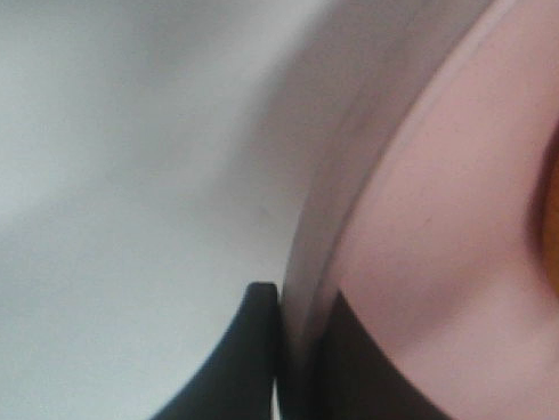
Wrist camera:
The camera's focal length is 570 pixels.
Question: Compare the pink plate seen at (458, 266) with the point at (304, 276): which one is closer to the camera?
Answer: The point at (304, 276)

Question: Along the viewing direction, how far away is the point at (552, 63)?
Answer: 4.3 in

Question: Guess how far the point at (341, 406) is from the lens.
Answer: 3.0 in

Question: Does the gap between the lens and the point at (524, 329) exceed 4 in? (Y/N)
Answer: Y

